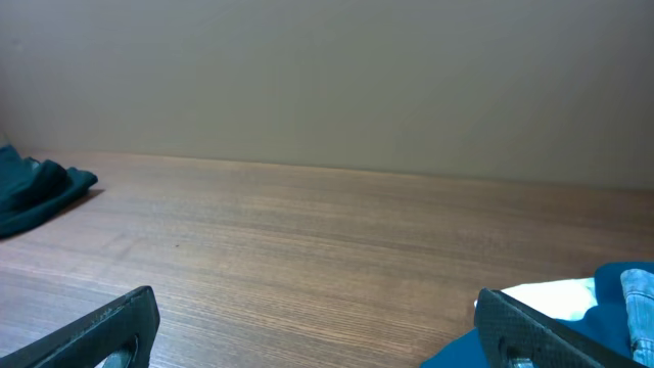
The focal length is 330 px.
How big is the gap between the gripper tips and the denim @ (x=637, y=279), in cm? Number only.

35.2

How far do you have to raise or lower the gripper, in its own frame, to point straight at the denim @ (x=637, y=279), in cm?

down 13.2

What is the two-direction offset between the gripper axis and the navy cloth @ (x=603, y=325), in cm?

right 22.8; down 14.7

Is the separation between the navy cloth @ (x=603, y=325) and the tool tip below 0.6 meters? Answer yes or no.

yes

